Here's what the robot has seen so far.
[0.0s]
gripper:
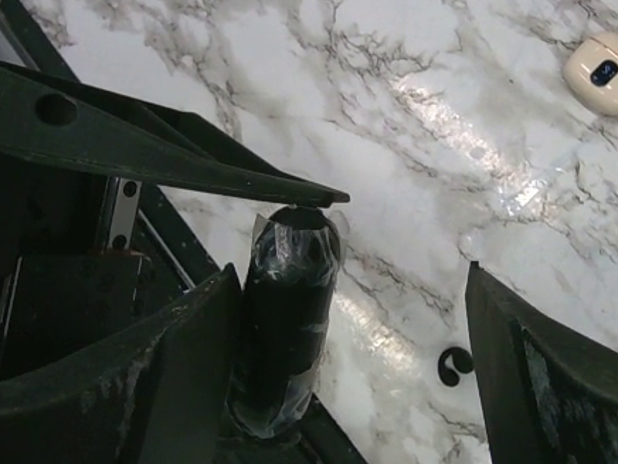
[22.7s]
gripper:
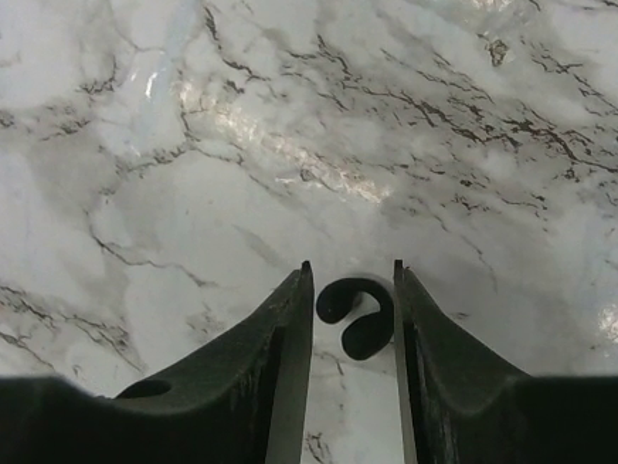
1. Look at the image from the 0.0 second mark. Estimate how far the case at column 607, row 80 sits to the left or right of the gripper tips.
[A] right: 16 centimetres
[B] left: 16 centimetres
A
